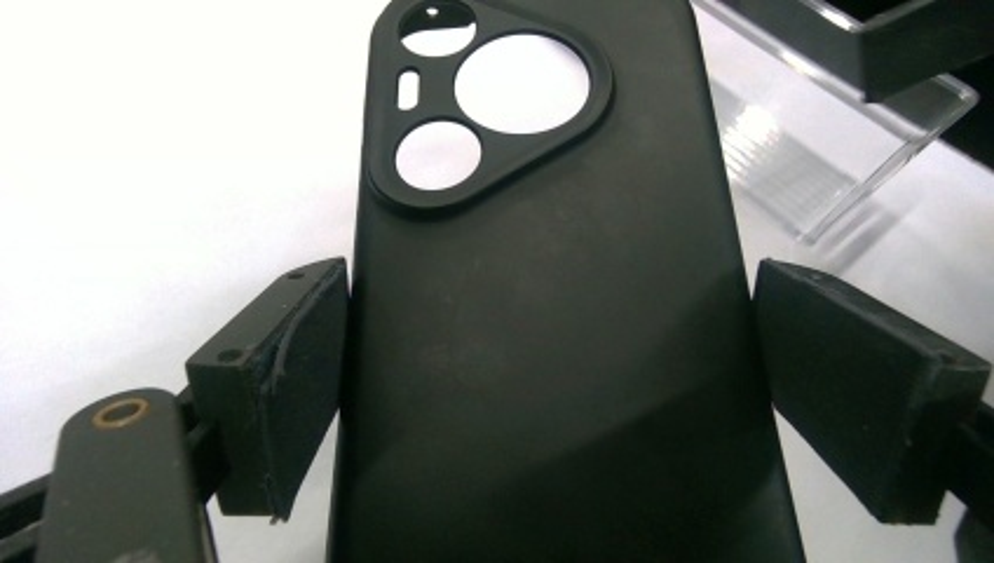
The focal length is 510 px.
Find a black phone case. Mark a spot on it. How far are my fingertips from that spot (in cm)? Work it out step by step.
Where the fingertips would meet: at (543, 310), depth ≈ 11.2 cm
Black phone case: at (556, 435), depth ≈ 7.3 cm
Forward = object depth - fingertip depth = 7.3 - 11.2 = -3.9 cm
Right of the fingertips ≈ -0.2 cm
Down from the fingertips ≈ 1.6 cm
Total distance = √(forward² + right² + down²) = √((-3.9)² + (-0.2)² + 1.6²) = 4.2 cm
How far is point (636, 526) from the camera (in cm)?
6.9
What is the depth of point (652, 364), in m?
0.076
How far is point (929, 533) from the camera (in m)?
0.188
